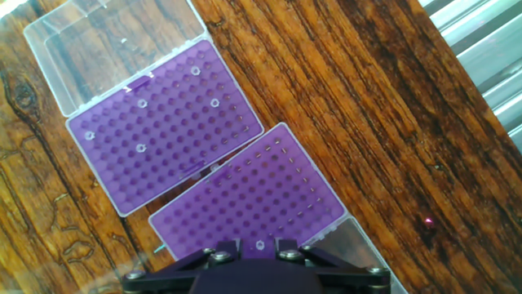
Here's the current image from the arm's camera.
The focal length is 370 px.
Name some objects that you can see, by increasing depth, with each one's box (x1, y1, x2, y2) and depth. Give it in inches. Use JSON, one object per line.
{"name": "purple tube rack box", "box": [149, 123, 349, 260], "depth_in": 10.5}
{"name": "purple tube rack box", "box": [67, 40, 264, 216], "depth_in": 10.5}
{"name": "corrugated metal panel", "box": [419, 0, 522, 150], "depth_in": 12.2}

